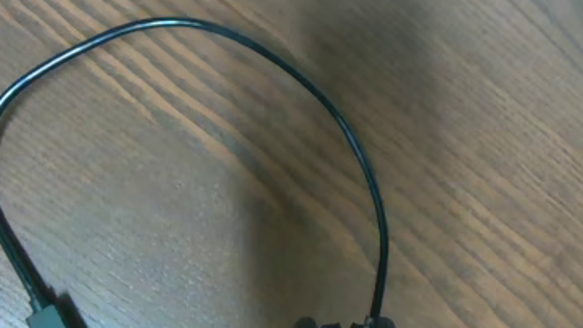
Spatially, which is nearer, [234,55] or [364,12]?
[234,55]

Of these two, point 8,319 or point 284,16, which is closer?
point 8,319

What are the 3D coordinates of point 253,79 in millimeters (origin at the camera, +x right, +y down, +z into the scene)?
(-19, -45, 281)

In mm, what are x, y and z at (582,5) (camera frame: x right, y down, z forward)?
(201, -110, 341)

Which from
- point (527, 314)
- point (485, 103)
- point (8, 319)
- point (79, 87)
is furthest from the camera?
point (485, 103)

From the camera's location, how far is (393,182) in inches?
11.26

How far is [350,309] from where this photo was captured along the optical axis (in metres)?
0.268

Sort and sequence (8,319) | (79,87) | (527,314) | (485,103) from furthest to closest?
(485,103) → (527,314) → (79,87) → (8,319)

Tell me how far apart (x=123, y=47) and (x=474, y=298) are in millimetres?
228

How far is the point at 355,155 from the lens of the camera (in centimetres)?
28.4

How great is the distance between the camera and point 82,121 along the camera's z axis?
0.259m

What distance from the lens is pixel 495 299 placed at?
285mm

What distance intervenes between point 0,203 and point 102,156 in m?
0.046

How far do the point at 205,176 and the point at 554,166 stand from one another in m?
0.211

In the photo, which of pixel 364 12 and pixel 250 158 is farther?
pixel 364 12

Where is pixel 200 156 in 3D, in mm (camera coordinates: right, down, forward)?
(-44, -4, 267)

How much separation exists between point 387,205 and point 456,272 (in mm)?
55

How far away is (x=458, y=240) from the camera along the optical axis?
287 mm

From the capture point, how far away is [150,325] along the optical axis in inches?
9.75

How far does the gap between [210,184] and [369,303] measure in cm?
10.2

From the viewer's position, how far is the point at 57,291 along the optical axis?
24.3 centimetres

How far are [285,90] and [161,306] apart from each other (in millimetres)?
125

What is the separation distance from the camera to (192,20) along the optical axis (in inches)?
11.00
